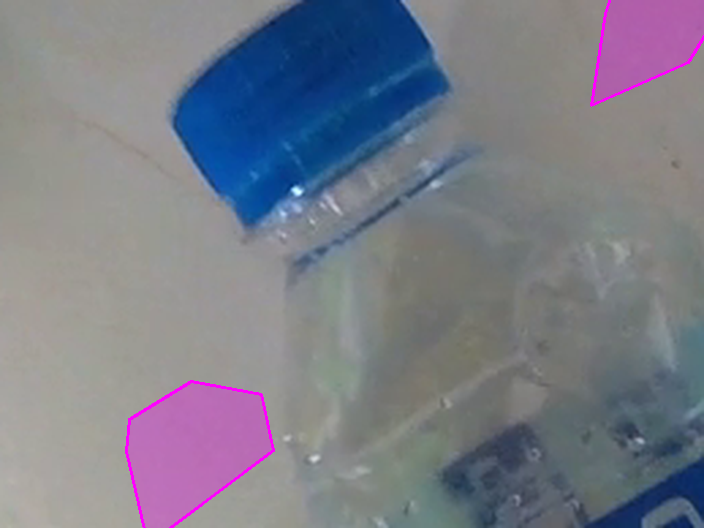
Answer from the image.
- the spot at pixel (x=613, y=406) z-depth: 11 centimetres
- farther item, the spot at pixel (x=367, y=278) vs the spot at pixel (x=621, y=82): The spot at pixel (x=621, y=82)
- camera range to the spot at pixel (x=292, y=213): 12 centimetres
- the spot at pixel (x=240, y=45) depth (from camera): 12 centimetres
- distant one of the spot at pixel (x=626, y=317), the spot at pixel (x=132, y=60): The spot at pixel (x=132, y=60)
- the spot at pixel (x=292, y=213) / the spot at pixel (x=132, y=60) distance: 6 centimetres
